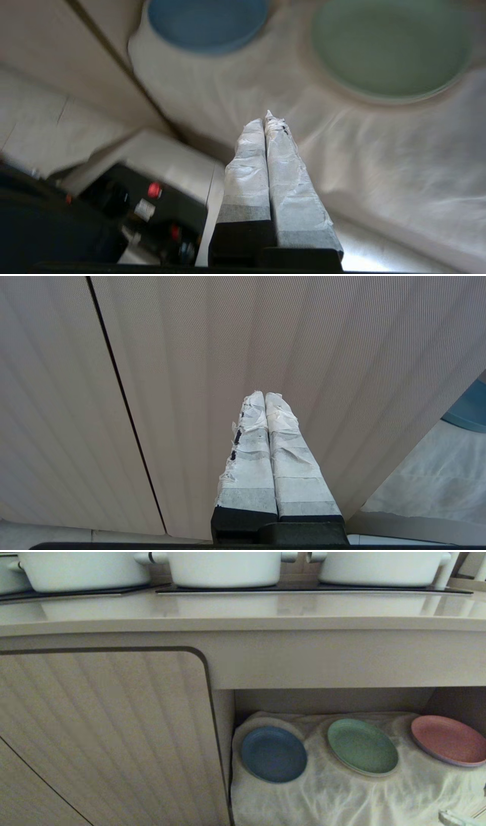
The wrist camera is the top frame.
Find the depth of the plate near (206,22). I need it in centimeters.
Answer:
I'd say 40.6cm.
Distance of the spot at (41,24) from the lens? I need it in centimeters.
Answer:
Looks like 39.8cm.
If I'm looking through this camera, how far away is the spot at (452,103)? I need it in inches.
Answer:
About 11.4in.
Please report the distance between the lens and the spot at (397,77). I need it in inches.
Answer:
Depth: 12.1in.
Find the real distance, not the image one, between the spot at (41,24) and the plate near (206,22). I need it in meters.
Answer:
Roughly 0.272m in a straight line.
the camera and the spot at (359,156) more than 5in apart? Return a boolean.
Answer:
true
